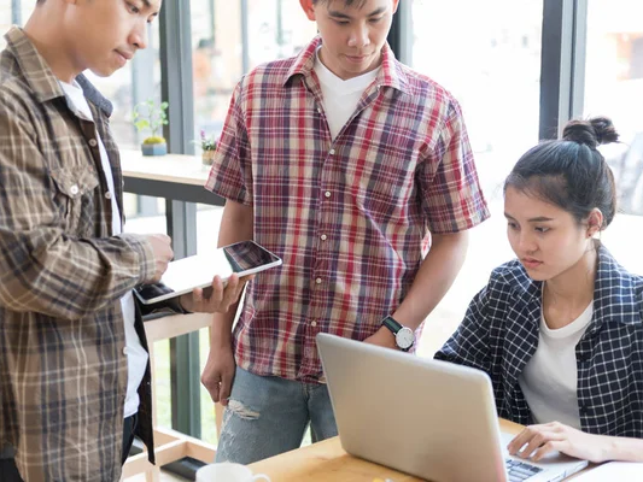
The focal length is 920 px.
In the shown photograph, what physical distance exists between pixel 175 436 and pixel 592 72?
6.20 ft

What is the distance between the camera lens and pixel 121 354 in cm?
138

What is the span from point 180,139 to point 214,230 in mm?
369

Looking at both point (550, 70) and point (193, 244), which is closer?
point (550, 70)

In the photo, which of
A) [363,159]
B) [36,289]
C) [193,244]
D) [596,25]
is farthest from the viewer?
[193,244]

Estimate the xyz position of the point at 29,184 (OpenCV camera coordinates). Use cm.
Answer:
(-39, -7, 123)

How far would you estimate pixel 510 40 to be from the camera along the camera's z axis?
2.39 meters

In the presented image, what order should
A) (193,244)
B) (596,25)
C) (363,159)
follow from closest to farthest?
(363,159)
(596,25)
(193,244)

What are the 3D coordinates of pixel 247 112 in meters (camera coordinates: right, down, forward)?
(-0.14, -0.25, 1.80)

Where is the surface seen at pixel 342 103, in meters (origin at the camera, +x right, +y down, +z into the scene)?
(0.04, -0.26, 1.75)

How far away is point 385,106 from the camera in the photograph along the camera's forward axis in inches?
67.9

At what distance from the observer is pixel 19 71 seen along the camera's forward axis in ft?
4.33

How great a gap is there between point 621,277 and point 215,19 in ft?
6.94

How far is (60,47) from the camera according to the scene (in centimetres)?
136

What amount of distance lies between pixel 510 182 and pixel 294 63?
1.54 feet

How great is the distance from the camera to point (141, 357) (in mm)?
1473

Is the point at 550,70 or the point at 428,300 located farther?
the point at 550,70

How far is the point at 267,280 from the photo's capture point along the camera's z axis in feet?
5.88

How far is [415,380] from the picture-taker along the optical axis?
4.24 feet

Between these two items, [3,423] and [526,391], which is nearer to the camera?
[3,423]

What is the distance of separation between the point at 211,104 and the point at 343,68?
1.78 m

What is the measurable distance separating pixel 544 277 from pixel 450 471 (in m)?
0.48

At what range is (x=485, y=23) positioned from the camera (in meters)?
2.44
